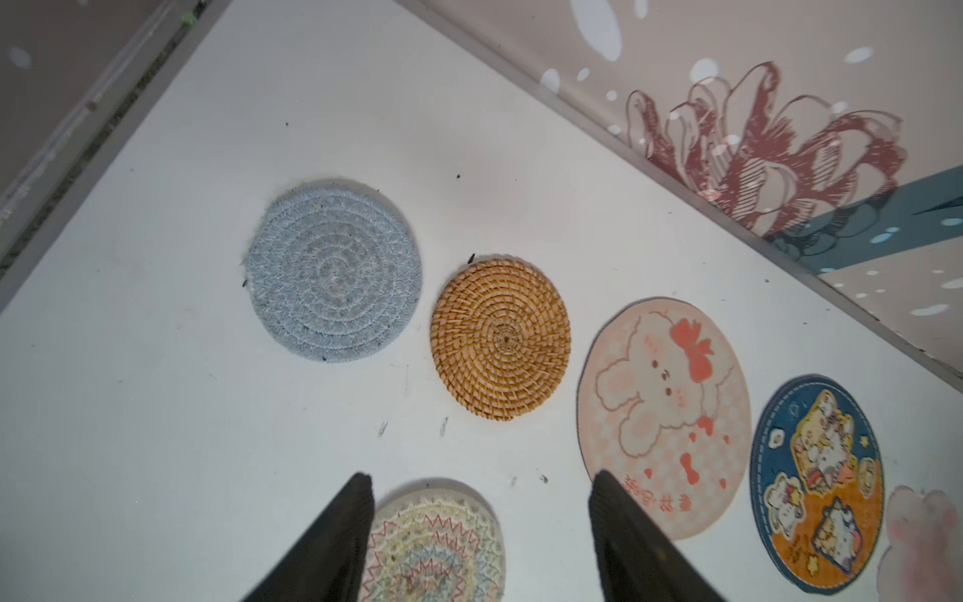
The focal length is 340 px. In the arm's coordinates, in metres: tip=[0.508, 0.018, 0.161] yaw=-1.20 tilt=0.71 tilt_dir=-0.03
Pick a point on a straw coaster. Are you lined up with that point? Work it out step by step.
Straw coaster: pixel (499, 322)
Going straight down, the gripper lands at: (412, 412)
Gap right in the picture ≈ 0.060 m
Gap up in the picture ≈ 0.057 m
Picture right, in the arm's axes = (cos(yaw), sin(yaw)) = (cos(-1.20), sin(-1.20)) = (0.362, -0.932)
Picture up, in the arm's axes = (-sin(yaw), cos(yaw)) = (0.932, 0.362)
Move = gap right * picture right + gap up * picture up = 0.060 * (0.362, -0.932) + 0.057 * (0.932, 0.362) = (0.075, -0.035) m
Goal = tip + move = (0.508, 0.018) + (0.075, -0.035) = (0.583, -0.017) m
Distance to move = sqrt(0.075^2 + (-0.035)^2) = 0.083 m
Lined up (within 0.02 m)? 0.083 >= 0.02, so no
